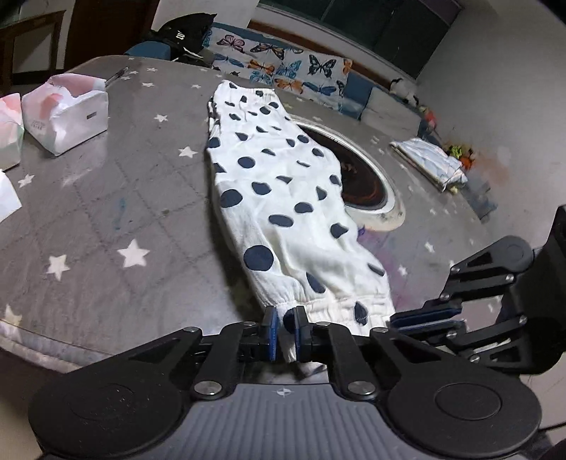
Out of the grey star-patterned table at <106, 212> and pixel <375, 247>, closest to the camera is the grey star-patterned table at <106, 212>.
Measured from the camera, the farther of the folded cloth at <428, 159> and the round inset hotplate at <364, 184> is the folded cloth.
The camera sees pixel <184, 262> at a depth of 196 millimeters.
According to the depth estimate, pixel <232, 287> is 201 millimeters from the camera.
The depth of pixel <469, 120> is 1816 millimeters.
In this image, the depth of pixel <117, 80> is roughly 351 millimeters.
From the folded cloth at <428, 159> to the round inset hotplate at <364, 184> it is 359 millimeters.
